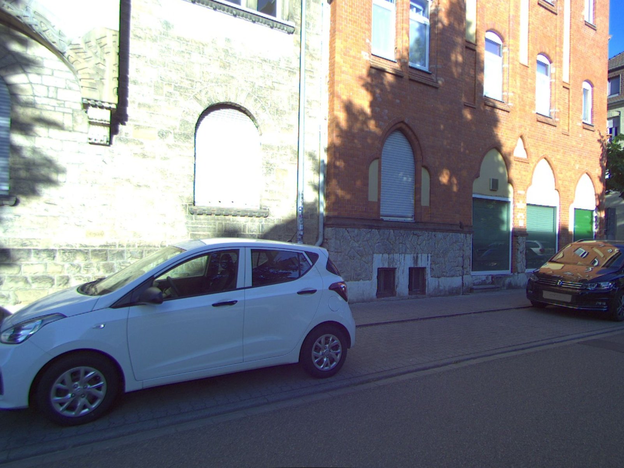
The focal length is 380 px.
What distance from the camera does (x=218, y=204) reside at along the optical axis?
24.3 feet

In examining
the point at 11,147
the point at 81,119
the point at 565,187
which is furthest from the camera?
the point at 565,187

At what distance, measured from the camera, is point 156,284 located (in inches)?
139

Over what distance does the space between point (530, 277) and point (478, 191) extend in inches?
137

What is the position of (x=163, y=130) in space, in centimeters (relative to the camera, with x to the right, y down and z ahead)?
(-268, -180, 700)

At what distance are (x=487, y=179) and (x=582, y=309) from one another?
14.9ft

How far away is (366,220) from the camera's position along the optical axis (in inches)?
352

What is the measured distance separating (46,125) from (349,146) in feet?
18.7

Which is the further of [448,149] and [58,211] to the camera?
[448,149]

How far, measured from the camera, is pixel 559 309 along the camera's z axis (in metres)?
8.55

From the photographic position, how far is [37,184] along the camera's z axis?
6.04 meters

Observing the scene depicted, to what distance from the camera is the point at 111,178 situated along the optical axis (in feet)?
21.6

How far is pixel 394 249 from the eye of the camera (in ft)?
30.7

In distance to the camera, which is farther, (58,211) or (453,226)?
(453,226)

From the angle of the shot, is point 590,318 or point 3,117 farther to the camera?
point 590,318

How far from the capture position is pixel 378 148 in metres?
9.26

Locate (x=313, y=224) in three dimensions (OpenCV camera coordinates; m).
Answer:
(0.04, -0.20, 8.57)

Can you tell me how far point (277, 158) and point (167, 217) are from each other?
2529 millimetres

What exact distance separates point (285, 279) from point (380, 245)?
17.4ft

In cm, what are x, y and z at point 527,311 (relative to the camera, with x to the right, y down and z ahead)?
(470, 162, 834)

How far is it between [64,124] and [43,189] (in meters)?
1.06

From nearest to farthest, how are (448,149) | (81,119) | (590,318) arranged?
(81,119), (590,318), (448,149)

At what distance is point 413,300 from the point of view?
29.1ft
